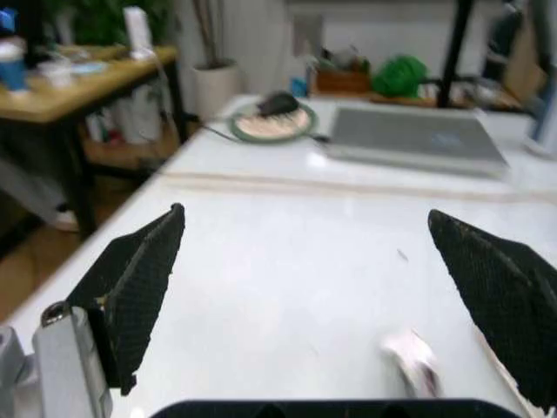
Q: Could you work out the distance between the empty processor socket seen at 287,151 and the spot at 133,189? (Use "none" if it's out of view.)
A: none
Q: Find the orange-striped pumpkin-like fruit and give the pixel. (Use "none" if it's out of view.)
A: none
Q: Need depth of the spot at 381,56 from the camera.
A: Looks like 2.14 meters.
